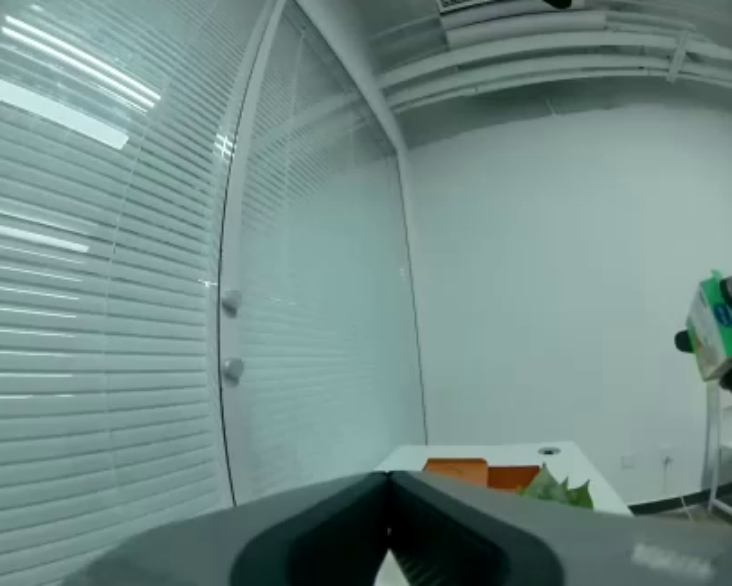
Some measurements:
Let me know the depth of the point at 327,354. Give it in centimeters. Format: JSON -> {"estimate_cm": 63.4}
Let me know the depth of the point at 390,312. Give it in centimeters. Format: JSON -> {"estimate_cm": 99.3}
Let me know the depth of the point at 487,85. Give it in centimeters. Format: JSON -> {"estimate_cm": 128.1}
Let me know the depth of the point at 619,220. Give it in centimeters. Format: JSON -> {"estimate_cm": 99.3}
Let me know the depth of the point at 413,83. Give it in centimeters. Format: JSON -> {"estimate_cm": 135.4}
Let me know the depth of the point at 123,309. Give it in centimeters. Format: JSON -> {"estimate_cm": 27.3}
